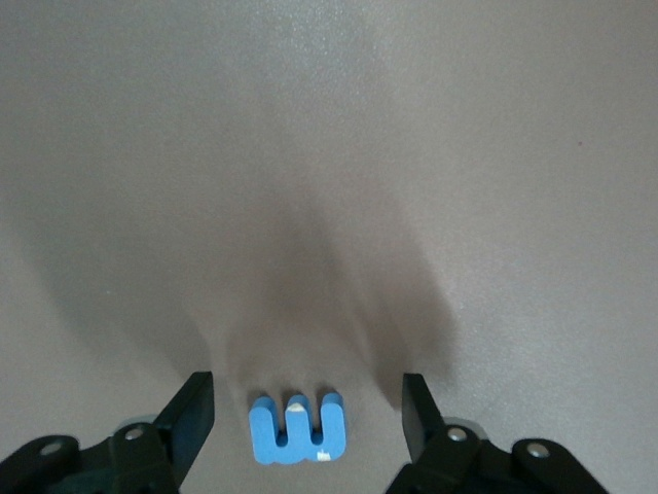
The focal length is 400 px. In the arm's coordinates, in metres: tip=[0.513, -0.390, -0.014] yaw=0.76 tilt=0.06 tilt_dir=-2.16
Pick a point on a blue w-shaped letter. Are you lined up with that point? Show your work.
Blue w-shaped letter: at (297, 428)
Spot straight below the gripper: (307, 402)
Gap right in the image ≈ -0.002 m
Gap up in the image ≈ -0.004 m
Image right, in the arm's axes = (cos(yaw), sin(yaw)) = (cos(0.76), sin(0.76)) = (0.725, 0.689)
Image up, in the arm's axes = (-sin(yaw), cos(yaw)) = (-0.689, 0.725)
Move = gap right × image right + gap up × image up = -0.002 × (0.725, 0.689) + (-0.004) × (-0.689, 0.725) = (0.001, -0.004) m
Target = tip + move = (0.513, -0.390) + (0.001, -0.004) = (0.514, -0.394) m
Length of the move = √(0.001² + (-0.004)²) = 0.004 m
Lined up (within 0.02 m)? 0.004 < 0.02, so yes
